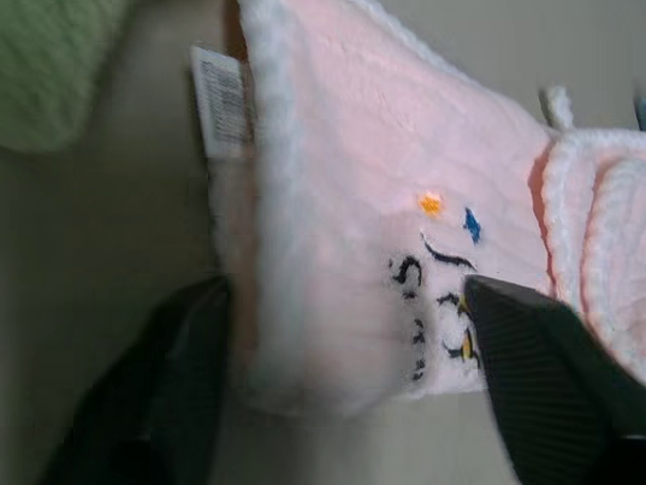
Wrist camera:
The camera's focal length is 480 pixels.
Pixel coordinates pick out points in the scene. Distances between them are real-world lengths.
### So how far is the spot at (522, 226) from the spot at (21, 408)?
~0.163 metres

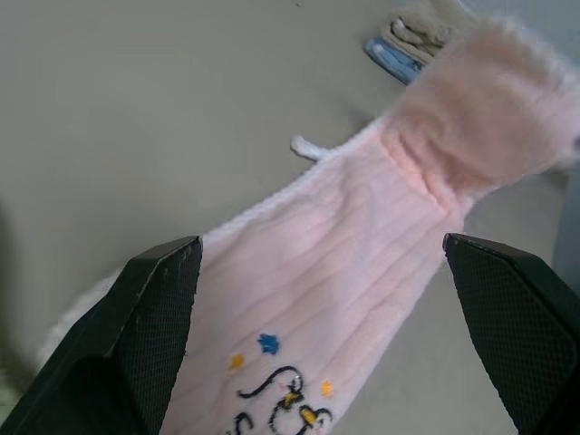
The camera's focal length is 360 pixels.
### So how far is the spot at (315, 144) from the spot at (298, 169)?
~0.041 metres

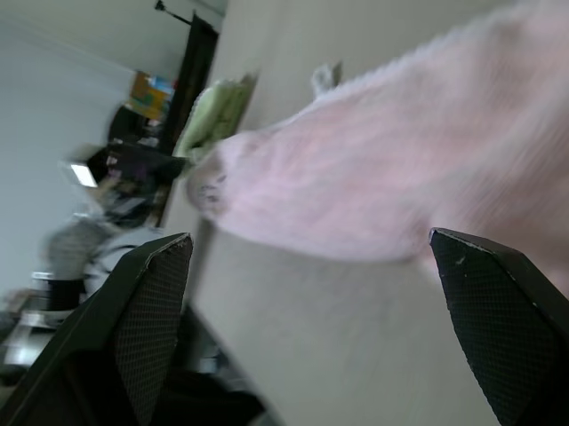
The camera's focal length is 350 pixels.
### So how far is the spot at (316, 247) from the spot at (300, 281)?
~0.029 metres

